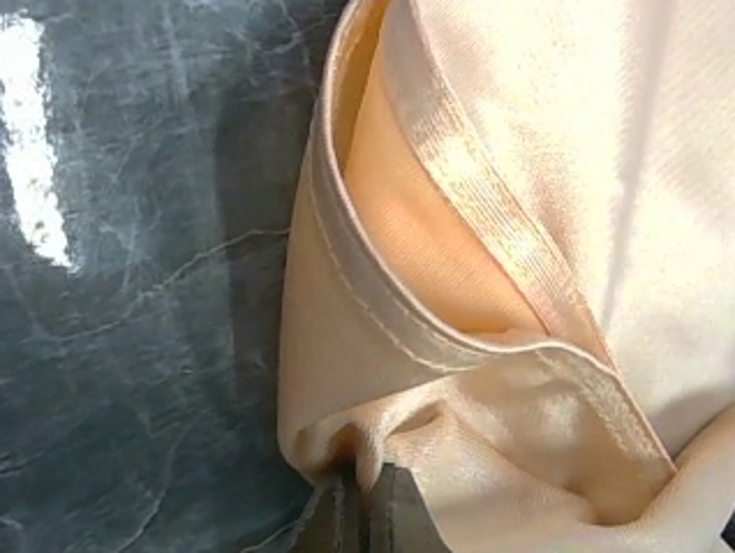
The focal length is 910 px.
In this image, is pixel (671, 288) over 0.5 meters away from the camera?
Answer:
No.
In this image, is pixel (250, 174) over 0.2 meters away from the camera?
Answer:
No.
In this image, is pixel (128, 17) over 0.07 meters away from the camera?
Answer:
Yes.
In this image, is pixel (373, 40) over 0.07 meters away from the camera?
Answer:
Yes.
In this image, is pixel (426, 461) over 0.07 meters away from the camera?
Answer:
Yes.
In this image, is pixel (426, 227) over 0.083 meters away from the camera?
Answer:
Yes.
